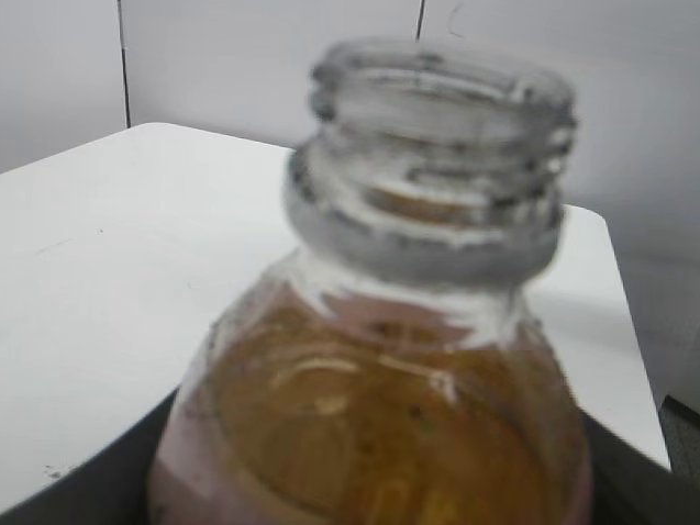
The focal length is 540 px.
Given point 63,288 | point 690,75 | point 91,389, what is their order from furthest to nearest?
1. point 690,75
2. point 63,288
3. point 91,389

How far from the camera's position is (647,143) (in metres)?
0.566

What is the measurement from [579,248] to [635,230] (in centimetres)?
13.8

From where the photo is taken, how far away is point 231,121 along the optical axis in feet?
2.298

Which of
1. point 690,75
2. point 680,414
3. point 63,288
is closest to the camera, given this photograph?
point 63,288

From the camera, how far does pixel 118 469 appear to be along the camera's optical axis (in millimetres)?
79

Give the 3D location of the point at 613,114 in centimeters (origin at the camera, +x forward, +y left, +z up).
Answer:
(56.3, -27.5, 15.4)

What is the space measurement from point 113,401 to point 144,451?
9.17 inches

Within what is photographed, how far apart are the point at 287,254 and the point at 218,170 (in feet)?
0.640

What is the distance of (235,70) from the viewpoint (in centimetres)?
66.6

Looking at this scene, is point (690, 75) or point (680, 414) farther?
point (680, 414)

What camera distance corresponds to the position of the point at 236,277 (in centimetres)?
41.1

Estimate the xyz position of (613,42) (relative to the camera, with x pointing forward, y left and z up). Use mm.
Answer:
(533, -261, 218)

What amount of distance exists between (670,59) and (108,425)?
1.878 feet

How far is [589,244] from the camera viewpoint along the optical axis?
1.740ft

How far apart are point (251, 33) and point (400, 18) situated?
182 mm

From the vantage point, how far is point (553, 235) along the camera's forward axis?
0.539 meters

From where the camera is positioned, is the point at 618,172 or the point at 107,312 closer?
the point at 107,312

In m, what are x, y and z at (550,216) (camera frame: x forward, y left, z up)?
(0.577, -0.213, 0.049)

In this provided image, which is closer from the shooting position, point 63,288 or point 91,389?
point 91,389

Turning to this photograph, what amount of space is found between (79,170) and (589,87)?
1.739 feet

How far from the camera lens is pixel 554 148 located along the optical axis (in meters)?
0.595

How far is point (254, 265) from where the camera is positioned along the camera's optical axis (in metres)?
0.430
